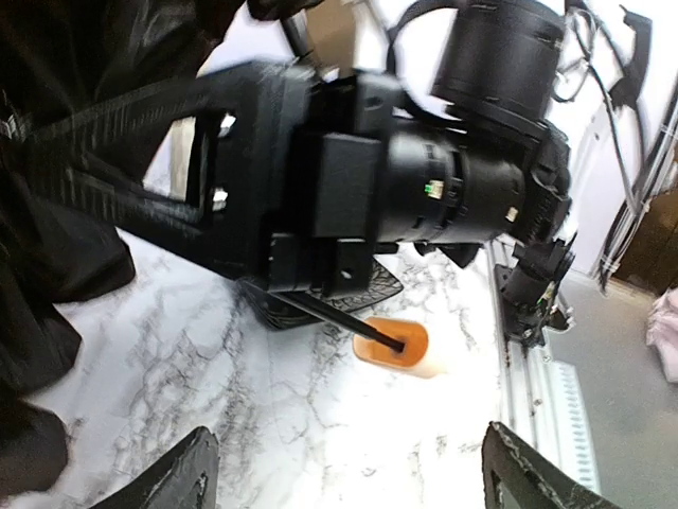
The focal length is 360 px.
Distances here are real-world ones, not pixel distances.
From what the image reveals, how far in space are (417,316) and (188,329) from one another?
0.28m

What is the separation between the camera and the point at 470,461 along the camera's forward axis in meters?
0.29

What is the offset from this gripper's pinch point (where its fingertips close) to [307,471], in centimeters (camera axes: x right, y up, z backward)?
(-3.3, -12.2, -17.0)

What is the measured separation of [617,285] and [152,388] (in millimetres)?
899

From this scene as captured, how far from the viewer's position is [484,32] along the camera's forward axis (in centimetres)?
11.9

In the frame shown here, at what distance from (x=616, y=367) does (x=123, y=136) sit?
2.067ft

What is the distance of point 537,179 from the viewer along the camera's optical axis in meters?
0.17

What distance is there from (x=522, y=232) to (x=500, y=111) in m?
0.07

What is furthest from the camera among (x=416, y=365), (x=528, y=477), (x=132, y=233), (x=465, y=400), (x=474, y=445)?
(x=465, y=400)

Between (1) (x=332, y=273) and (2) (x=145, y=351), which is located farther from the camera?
(2) (x=145, y=351)

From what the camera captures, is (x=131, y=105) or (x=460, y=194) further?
(x=460, y=194)

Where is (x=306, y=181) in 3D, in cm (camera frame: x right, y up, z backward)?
(-1.0, 2.1, -9.1)

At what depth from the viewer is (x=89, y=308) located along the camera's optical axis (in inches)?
13.80

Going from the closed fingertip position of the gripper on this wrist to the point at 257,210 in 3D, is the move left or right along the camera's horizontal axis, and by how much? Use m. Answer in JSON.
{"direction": "left", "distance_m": 0.024}

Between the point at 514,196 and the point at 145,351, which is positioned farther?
the point at 145,351

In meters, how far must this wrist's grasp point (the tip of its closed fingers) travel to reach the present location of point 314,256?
0.06

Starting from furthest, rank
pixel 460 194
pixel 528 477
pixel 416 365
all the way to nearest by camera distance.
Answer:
pixel 416 365
pixel 460 194
pixel 528 477

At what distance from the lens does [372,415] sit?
32.3 cm

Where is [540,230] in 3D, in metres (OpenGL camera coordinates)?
(0.104, 0.016, -0.172)

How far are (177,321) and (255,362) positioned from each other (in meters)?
0.11

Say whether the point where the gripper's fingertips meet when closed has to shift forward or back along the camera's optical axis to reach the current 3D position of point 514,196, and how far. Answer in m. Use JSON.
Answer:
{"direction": "forward", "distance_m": 0.063}

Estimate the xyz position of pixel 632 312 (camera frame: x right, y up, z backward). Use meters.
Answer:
(0.604, -0.107, -0.579)

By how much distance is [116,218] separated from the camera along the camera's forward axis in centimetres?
8.7

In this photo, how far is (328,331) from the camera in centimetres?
40.8

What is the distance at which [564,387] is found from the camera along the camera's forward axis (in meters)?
0.39

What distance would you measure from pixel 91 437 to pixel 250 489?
150 millimetres

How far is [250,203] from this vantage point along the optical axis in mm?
91
